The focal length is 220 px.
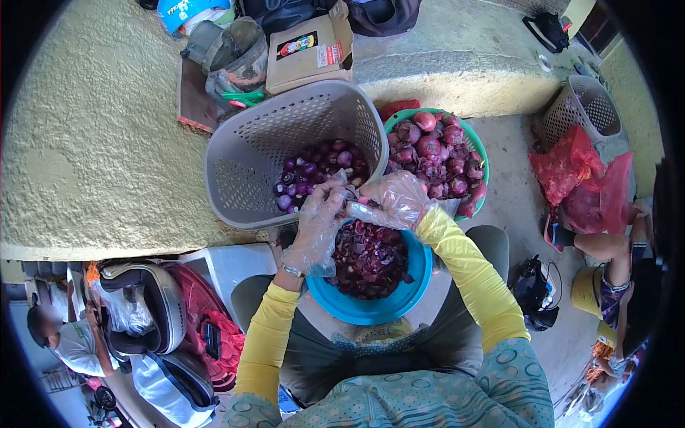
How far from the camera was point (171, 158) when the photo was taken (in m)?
0.421

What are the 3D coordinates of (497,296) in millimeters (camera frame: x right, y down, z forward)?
(248, 124, 250)

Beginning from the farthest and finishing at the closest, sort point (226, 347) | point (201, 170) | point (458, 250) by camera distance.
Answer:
1. point (201, 170)
2. point (226, 347)
3. point (458, 250)

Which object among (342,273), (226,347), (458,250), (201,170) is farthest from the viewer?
(342,273)

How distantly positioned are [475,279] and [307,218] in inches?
11.08

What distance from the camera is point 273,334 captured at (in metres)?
0.320

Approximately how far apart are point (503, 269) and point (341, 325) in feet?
2.229

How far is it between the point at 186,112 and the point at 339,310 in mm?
740

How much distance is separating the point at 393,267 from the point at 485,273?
0.477m

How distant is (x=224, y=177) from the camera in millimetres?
568

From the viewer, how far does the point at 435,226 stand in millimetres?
308

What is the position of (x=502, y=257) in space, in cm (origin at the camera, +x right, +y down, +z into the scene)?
(32.1, 8.2, 32.5)

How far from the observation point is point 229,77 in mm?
467

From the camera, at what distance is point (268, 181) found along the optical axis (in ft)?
2.779

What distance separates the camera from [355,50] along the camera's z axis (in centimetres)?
53.7

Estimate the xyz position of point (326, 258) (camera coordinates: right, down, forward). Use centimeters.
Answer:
(-1.2, 6.6, 33.1)

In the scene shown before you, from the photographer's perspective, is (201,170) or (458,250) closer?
(458,250)

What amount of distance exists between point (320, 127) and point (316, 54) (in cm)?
28.0

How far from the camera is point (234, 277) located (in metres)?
0.565

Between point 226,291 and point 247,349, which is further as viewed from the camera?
point 226,291

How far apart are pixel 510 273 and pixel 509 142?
1.983 feet

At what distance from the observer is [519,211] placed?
727 mm

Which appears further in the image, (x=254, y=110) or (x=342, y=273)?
(x=342, y=273)
